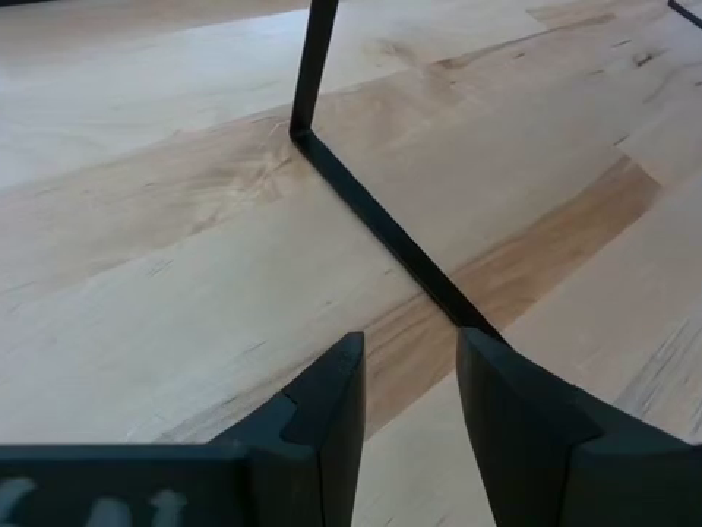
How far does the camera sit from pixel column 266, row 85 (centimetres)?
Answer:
21.0 centimeters.
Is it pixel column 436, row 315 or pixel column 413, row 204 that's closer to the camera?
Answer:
Pixel column 436, row 315.
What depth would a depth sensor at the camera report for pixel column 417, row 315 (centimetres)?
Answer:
16.4 centimeters.
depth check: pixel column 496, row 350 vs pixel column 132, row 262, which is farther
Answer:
Pixel column 132, row 262.
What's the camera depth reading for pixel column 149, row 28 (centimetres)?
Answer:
21.1 centimeters.
